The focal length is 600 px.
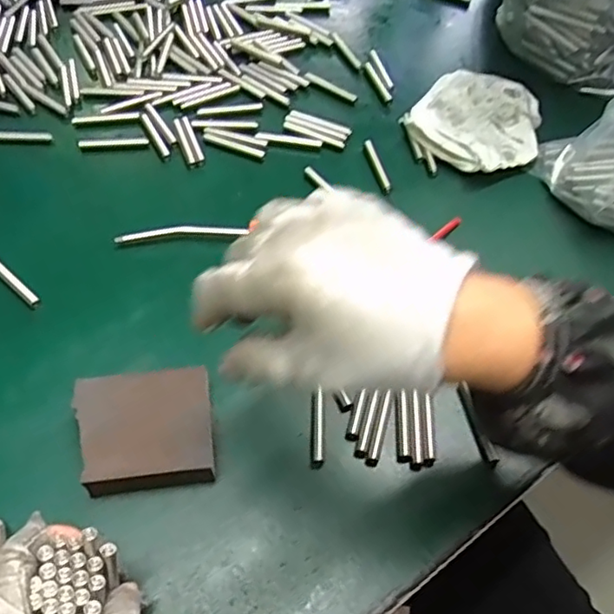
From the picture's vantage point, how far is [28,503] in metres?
0.357

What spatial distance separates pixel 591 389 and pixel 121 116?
1.548ft

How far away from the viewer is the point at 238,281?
247 mm

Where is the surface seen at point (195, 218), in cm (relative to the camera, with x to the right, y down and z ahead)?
(-8.8, -6.9, 48.1)

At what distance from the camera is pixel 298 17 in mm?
651

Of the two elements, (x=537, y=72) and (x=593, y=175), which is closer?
(x=593, y=175)

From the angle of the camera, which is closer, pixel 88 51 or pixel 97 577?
pixel 97 577

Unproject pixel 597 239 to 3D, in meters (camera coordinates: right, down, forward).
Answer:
(0.235, -0.053, 0.498)

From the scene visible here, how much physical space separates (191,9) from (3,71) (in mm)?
202

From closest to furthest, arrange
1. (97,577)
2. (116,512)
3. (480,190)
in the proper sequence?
(97,577)
(116,512)
(480,190)

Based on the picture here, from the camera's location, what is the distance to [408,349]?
227 millimetres

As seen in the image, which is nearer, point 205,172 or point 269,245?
point 269,245

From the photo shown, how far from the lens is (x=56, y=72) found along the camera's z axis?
23.17 inches

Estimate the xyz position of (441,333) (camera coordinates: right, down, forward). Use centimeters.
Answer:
(5.0, 1.0, 22.3)

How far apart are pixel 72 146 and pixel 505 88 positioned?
15.22 inches

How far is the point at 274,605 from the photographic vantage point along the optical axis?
0.324 meters

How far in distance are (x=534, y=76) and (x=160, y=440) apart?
20.22 inches

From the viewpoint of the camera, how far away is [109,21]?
0.639 m

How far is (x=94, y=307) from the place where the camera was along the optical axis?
435 millimetres

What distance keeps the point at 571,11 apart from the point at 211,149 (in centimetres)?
33.8

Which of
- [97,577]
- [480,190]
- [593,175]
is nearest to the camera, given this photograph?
[97,577]

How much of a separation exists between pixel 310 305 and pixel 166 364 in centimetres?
20.0

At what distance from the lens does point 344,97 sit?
58.1 cm
